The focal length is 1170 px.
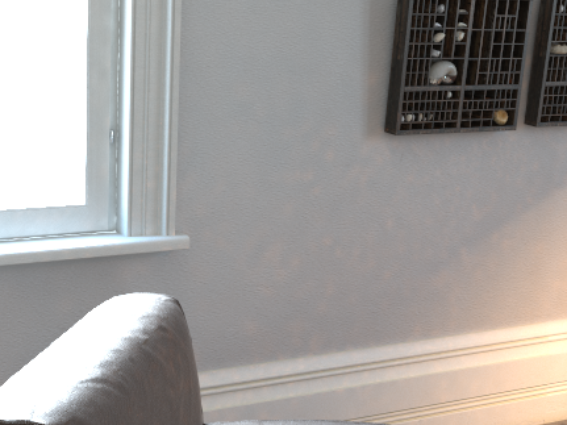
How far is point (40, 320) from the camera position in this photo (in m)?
3.04

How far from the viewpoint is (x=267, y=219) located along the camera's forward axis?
3355 mm

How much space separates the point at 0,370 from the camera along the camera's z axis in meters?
3.01

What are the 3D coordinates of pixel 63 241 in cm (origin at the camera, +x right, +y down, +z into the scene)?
(-58, 8, 302)

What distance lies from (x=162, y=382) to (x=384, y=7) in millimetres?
1599

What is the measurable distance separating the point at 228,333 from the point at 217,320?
56mm

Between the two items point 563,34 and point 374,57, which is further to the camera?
point 563,34

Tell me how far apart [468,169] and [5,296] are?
154cm

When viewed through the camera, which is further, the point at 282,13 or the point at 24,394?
the point at 282,13

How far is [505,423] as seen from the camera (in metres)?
3.97

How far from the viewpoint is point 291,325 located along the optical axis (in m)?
3.47

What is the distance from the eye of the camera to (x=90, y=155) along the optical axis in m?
3.07

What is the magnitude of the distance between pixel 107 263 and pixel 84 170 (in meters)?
0.26

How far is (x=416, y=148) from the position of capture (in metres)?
3.59

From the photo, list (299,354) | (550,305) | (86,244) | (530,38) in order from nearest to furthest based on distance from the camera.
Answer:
(86,244)
(299,354)
(530,38)
(550,305)

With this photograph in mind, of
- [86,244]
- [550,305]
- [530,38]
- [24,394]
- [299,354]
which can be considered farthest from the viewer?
[550,305]

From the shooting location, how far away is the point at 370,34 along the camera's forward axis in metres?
3.42

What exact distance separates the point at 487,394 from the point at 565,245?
1.88 feet

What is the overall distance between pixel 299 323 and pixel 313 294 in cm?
10

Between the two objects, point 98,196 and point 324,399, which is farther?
point 324,399

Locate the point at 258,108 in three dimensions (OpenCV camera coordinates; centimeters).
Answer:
(-7, -29, 327)

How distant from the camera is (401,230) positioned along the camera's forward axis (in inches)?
143

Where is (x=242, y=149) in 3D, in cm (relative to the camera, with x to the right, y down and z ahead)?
(-12, -18, 327)
